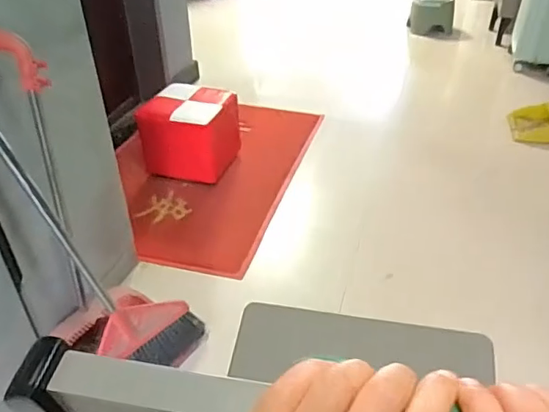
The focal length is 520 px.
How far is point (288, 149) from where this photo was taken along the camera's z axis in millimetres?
2130

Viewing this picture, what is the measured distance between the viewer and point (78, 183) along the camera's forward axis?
114.1 centimetres

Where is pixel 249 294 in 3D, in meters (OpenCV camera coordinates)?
(-0.072, 0.252, 1.484)

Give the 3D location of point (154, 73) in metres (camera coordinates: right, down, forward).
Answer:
(-0.544, -0.600, 2.385)

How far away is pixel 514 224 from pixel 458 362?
1117mm

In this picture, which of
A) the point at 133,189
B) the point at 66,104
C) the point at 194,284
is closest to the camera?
the point at 66,104

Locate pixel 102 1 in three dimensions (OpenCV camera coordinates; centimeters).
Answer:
(-67.5, -80.2, 207.4)

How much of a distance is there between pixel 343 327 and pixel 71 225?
2.047 ft

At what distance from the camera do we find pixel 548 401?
0.693ft

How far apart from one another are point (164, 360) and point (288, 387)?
1.083 metres

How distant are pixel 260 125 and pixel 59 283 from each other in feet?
4.279

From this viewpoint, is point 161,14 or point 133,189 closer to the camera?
point 133,189

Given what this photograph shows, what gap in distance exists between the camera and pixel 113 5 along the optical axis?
2120 mm

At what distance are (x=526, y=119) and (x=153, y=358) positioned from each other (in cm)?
188.3

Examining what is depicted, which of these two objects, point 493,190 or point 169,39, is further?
point 169,39

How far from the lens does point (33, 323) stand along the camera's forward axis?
3.775 feet

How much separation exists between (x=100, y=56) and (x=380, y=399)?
2.178 metres

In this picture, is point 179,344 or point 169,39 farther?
point 169,39

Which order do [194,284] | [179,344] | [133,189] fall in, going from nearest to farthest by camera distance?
[179,344]
[194,284]
[133,189]

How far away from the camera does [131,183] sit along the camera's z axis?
1.867m

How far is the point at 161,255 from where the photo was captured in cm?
161.4

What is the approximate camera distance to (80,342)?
4.131 ft

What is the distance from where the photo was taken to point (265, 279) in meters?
1.547
